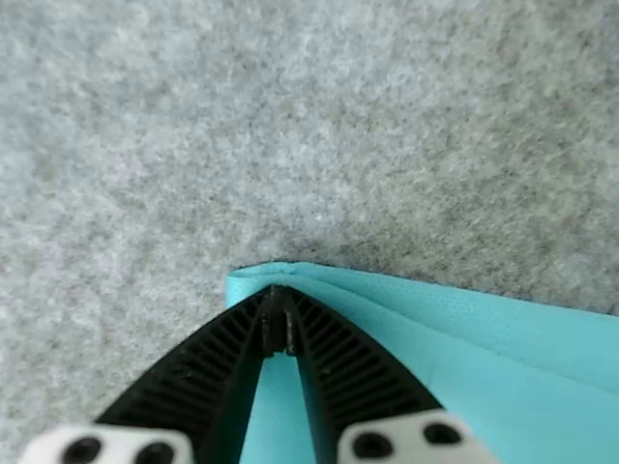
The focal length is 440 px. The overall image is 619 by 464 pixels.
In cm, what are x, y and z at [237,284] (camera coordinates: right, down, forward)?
(-1.6, 1.5, 11.8)

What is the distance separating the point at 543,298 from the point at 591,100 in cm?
5.4

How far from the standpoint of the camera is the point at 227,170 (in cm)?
10.8

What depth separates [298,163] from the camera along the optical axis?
109 millimetres

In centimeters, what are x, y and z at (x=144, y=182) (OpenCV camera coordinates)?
(-3.7, -1.1, 10.8)

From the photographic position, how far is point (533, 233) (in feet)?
0.39

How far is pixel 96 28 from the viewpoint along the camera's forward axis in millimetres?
96

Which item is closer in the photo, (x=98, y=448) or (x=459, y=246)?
(x=98, y=448)

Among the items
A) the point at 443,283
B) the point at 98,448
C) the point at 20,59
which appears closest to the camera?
the point at 98,448

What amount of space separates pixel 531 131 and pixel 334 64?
5.2 cm

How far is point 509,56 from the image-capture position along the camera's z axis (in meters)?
0.10

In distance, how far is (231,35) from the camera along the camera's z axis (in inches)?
3.85

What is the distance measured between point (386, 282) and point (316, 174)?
0.04 meters

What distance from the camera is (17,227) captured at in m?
0.11

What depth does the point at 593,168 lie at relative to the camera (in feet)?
0.37

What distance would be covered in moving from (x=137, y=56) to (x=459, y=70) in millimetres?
74

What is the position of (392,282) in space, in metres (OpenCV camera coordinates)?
(0.026, 0.015, 0.119)

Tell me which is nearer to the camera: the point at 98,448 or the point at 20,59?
the point at 98,448

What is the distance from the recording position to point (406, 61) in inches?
4.01

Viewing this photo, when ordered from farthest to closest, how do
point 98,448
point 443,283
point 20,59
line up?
point 443,283 → point 20,59 → point 98,448

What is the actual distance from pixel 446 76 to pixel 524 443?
0.11m

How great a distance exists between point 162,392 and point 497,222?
3.60 inches

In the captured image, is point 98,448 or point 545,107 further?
point 545,107
